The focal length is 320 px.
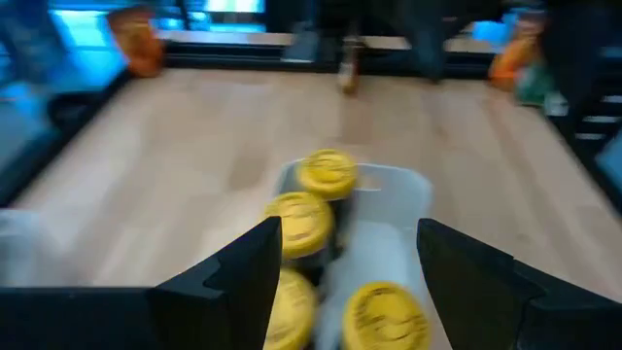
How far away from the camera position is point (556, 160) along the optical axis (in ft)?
1.416

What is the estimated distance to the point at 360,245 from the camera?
1.084ft

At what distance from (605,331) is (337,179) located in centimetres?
20.9

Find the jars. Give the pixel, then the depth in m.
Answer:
(302, 223), 0.217 m

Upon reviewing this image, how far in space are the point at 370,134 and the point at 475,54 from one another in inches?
12.84

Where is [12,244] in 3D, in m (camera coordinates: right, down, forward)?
(-0.276, 0.061, 0.285)

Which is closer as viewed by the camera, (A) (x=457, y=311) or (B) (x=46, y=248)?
(A) (x=457, y=311)

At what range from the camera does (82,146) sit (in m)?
0.445

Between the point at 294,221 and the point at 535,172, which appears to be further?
the point at 535,172

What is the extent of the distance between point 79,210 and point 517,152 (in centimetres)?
57.6

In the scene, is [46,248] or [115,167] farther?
[115,167]

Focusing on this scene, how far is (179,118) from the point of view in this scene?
0.492 meters

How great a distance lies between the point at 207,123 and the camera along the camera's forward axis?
1.584ft

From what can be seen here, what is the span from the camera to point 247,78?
0.575m

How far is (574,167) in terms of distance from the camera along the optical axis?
16.65 inches

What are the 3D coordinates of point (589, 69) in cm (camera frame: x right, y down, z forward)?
(13.9, -5.5, 15.7)

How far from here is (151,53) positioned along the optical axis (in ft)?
1.840

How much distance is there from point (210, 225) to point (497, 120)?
454 mm
